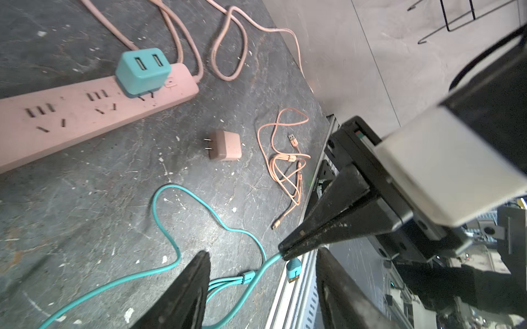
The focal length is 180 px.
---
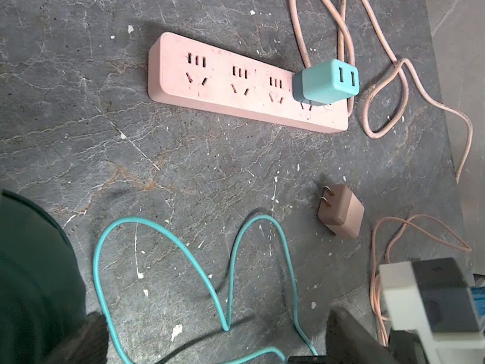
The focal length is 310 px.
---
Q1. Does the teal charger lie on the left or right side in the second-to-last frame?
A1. Left.

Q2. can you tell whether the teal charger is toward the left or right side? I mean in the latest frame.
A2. Right.

